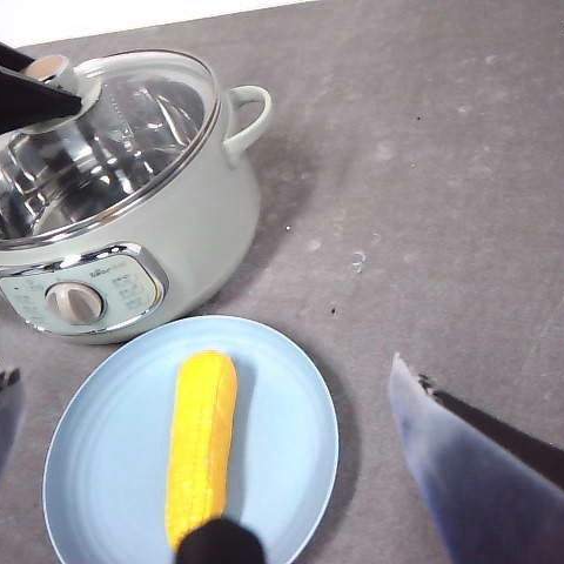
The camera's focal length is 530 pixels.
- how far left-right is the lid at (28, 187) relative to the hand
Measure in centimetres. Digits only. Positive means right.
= -17.0
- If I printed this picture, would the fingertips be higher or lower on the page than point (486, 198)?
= lower
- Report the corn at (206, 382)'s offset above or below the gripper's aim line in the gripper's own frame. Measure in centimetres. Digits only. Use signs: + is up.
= -11.9
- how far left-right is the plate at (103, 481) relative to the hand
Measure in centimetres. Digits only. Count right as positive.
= -7.4
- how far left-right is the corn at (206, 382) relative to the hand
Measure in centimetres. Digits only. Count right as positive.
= -0.3
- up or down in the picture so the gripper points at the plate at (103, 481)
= down
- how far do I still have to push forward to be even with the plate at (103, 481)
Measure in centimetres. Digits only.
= 17.8
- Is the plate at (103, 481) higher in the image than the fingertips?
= no
